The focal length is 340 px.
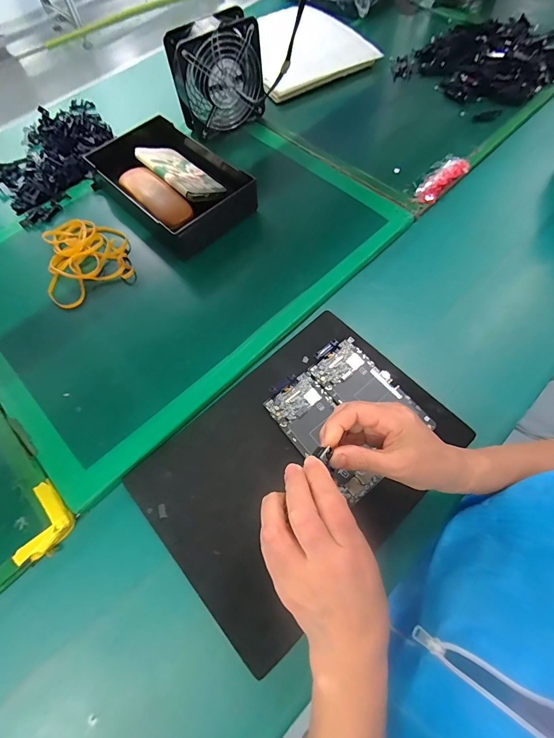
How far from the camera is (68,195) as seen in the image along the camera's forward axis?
0.601 m

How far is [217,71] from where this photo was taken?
1.876ft

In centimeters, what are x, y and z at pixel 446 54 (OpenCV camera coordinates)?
(34.6, -64.0, 70.1)

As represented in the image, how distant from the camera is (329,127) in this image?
67.0 centimetres

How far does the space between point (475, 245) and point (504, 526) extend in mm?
460

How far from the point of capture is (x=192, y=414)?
44.0 centimetres

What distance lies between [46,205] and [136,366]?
35.7cm

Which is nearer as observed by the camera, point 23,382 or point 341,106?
point 23,382

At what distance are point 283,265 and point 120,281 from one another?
0.828 feet

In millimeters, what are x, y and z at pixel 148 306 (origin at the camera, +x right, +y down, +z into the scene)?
(-188, -92, 505)

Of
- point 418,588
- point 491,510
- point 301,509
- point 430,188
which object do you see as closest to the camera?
point 301,509

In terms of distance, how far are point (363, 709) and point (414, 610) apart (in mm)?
178

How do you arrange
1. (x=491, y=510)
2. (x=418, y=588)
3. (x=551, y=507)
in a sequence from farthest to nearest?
(x=418, y=588) → (x=491, y=510) → (x=551, y=507)

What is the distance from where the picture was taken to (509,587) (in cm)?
25.2

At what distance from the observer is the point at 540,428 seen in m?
1.083

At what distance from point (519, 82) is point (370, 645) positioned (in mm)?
925

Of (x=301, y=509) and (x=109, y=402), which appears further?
(x=109, y=402)

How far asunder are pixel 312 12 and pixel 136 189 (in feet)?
2.043

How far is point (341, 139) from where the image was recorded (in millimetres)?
669

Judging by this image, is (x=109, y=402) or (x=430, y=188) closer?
(x=109, y=402)

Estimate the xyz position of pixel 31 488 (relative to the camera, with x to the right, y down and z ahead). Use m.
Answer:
(-0.283, 0.138, 0.398)

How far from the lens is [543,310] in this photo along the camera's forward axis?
0.545 metres

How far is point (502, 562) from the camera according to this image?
26.8 cm
